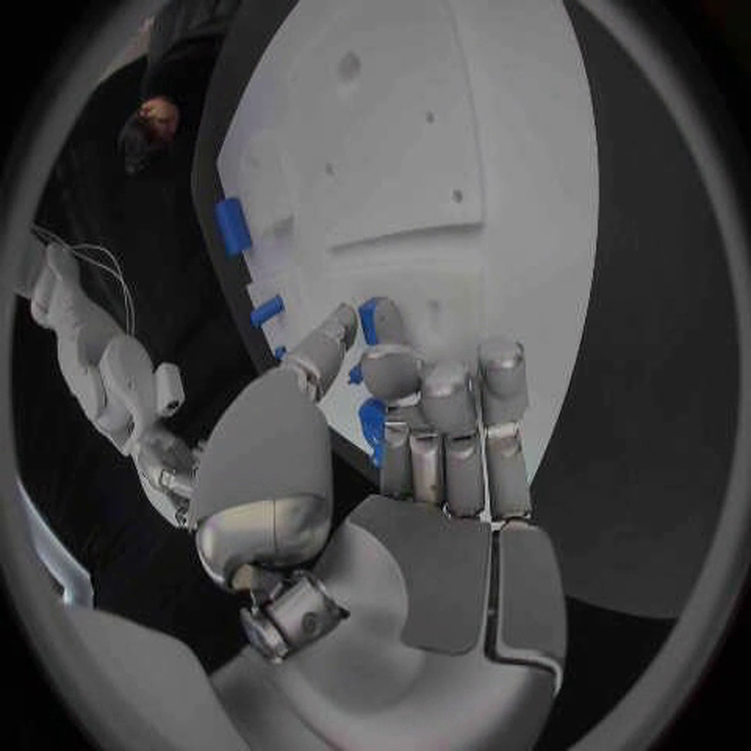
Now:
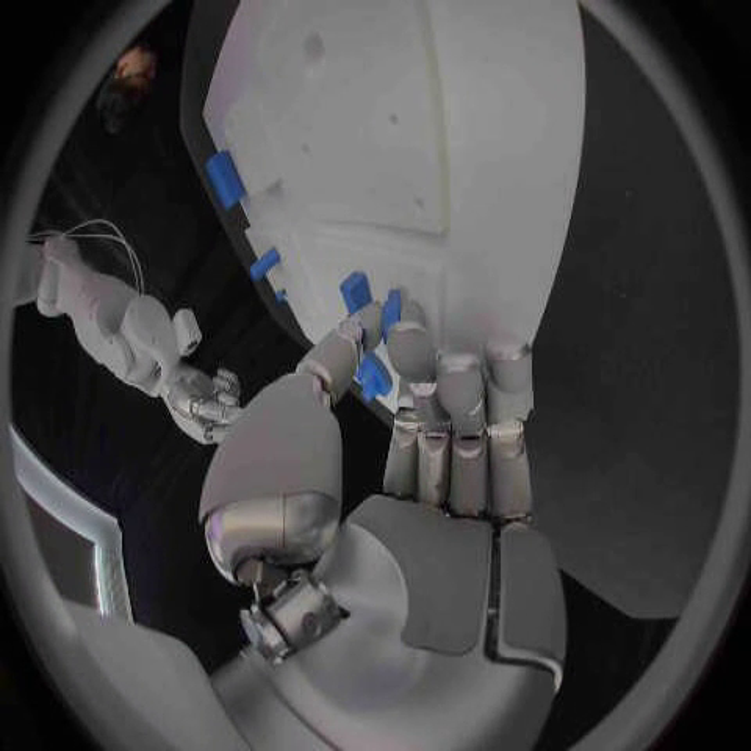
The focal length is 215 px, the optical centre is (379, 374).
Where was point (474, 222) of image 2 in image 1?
[511, 211]
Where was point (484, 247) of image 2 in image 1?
[522, 236]
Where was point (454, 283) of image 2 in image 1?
[492, 289]
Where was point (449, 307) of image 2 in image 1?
[487, 321]
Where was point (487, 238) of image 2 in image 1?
[525, 225]
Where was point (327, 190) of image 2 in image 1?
[348, 208]
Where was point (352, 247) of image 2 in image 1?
[370, 275]
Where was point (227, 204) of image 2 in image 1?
[231, 251]
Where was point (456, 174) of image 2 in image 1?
[489, 166]
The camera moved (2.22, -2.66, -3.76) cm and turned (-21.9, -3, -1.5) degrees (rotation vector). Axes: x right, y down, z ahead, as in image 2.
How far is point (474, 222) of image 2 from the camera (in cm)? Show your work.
In image 1: (511, 211)
Lens distortion: too large to triangulate
Depth by eye ≈ 8.4 cm
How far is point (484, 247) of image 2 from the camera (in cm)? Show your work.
In image 1: (522, 236)
Lens distortion: too large to triangulate
Depth by eye ≈ 8.8 cm
